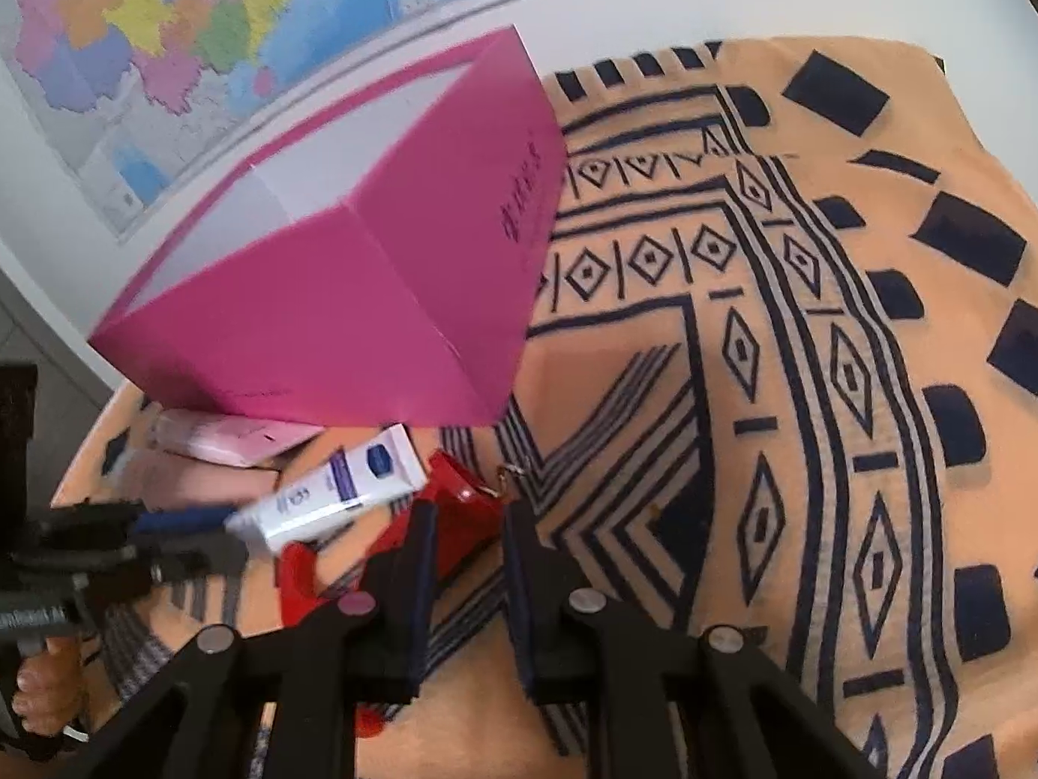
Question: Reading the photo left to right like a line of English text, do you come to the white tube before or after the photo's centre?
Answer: Before.

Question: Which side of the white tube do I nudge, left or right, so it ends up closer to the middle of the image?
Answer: Left.

